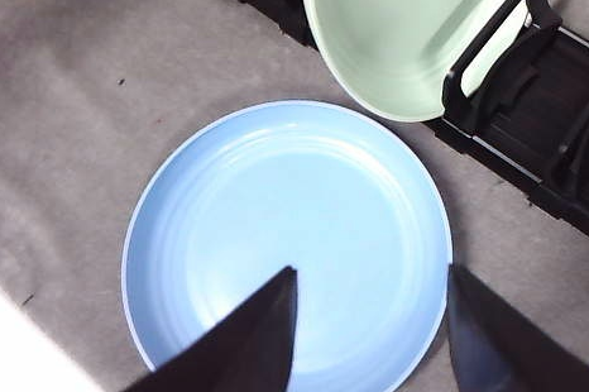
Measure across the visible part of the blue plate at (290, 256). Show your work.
Physical span ≈ 19.9 cm
Edge pixels: (147, 184), (435, 334)
Apparent span = sqrt((435 - 147)^2 + (334 - 184)^2) = 325 px
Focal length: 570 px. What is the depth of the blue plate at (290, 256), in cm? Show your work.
Distance from the camera = focal length * physical span / apparent span = 570 * 19.9 / 325 = 34.9 cm
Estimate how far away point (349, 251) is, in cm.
36.6
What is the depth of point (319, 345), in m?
0.347
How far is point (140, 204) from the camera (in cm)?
35.5
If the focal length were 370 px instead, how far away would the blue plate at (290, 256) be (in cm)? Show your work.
Distance from the camera = focal length * physical span / apparent span = 370 * 19.9 / 325 = 22.7 cm
